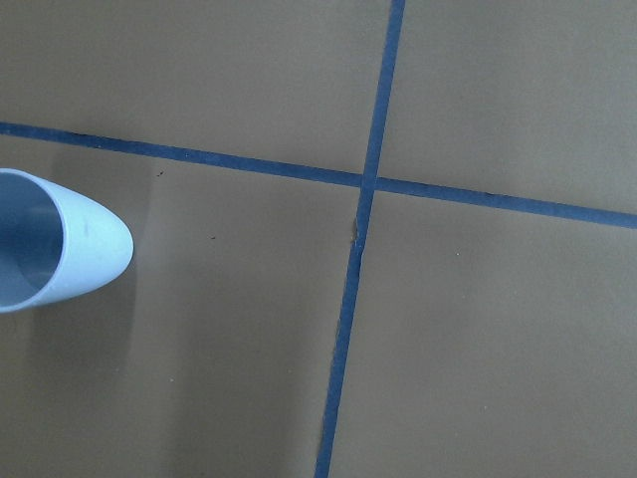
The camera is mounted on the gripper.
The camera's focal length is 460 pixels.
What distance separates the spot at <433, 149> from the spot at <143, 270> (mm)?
237 millimeters

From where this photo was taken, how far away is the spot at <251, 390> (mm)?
344 millimeters

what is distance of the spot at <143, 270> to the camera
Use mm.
352 millimeters

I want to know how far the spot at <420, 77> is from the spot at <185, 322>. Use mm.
255 millimeters

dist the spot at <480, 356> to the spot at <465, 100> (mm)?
188 millimeters

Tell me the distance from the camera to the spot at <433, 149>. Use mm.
342 millimeters

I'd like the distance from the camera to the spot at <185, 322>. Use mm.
349 millimeters

